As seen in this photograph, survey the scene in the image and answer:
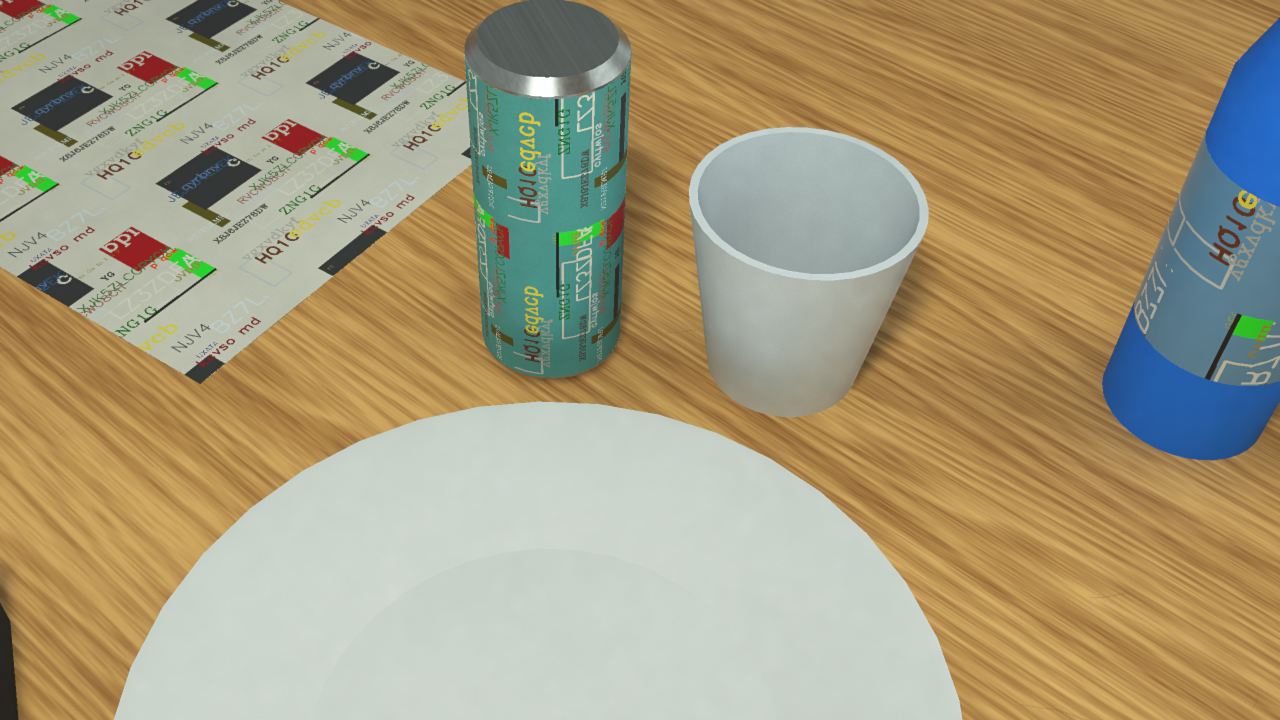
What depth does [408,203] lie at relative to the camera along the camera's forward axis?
570 millimetres

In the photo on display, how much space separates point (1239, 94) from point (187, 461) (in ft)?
1.20

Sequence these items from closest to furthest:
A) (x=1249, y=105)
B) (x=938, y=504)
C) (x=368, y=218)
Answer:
(x=1249, y=105)
(x=938, y=504)
(x=368, y=218)

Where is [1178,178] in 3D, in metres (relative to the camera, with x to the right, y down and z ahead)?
(0.244, -0.082, 0.603)

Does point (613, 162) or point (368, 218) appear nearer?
point (613, 162)

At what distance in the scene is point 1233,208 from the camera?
41.8 cm

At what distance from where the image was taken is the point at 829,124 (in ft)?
2.04

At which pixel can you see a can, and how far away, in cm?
(549, 182), 43.0 cm

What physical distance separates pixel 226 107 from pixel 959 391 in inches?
13.86

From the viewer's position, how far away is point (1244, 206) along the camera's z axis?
0.41m

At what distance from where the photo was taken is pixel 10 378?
0.49 meters

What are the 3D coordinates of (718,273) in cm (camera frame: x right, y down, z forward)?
(2.6, -2.9, 44.9)

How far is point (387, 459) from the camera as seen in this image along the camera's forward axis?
450mm

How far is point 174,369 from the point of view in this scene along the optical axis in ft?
1.63

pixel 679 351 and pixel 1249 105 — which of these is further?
pixel 679 351

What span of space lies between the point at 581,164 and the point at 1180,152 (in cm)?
33.0

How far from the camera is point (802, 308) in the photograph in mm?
440

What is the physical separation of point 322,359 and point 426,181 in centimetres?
11.2
